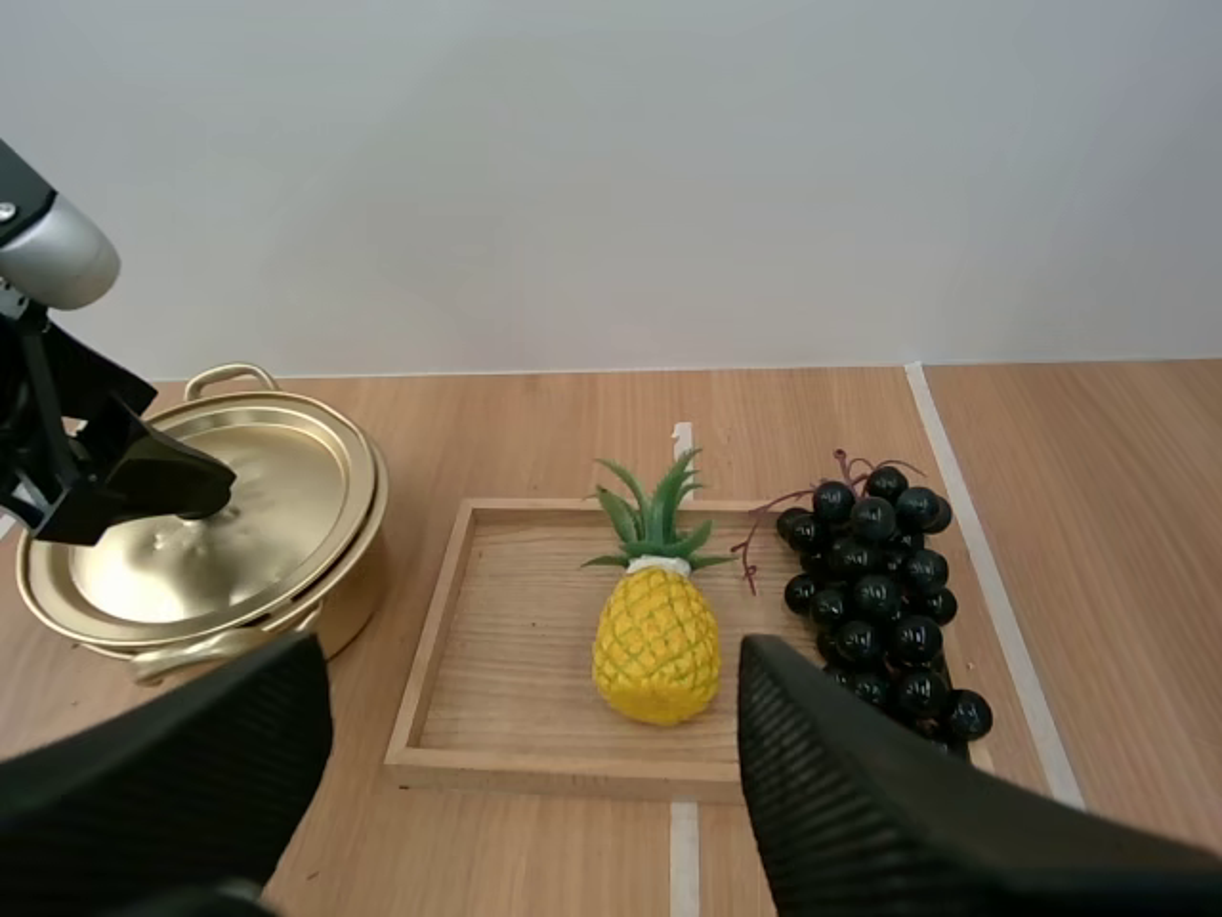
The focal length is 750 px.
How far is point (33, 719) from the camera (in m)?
0.383
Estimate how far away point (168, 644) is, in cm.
31.5
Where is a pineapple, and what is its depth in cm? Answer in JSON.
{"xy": [655, 644], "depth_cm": 31.2}
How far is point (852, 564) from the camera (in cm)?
34.7
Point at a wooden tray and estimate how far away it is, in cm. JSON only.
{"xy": [503, 711], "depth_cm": 35.8}
